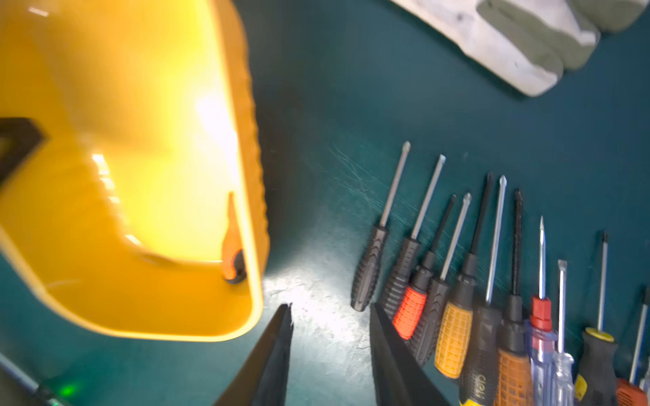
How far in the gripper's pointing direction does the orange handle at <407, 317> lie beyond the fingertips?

6.9 cm in the pointing direction.

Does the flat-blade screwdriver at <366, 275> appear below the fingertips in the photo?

No.

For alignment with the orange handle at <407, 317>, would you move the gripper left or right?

The answer is right.

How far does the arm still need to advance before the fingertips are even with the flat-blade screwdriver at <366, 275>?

Roughly 8.9 cm.

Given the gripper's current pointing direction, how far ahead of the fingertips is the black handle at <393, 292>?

7.9 cm from the fingertips.

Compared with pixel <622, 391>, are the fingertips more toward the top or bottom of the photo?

The fingertips are closer to the top edge than pixel <622, 391>.

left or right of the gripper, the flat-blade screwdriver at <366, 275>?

The answer is right.

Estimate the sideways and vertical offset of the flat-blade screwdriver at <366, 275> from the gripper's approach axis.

The gripper should go 3.7 cm right and 5.9 cm down.

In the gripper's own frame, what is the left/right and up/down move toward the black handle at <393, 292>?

The sideways and vertical offset from the gripper's axis to the black handle at <393, 292> is 6.0 cm right and 6.7 cm down.

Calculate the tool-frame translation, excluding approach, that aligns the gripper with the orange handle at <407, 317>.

To line the gripper up with the orange handle at <407, 317> in its own frame, it should move 7.1 cm right and 8.4 cm down.

